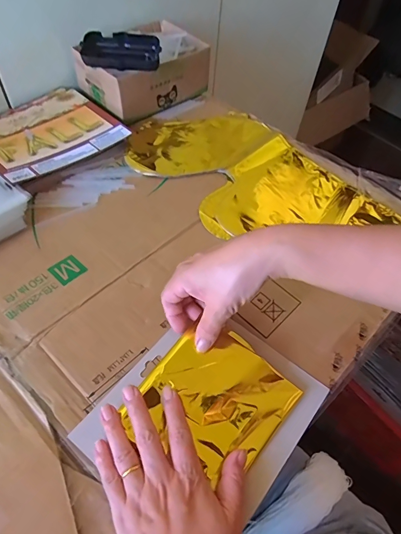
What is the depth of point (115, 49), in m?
0.498
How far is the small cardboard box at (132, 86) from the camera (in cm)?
58.3
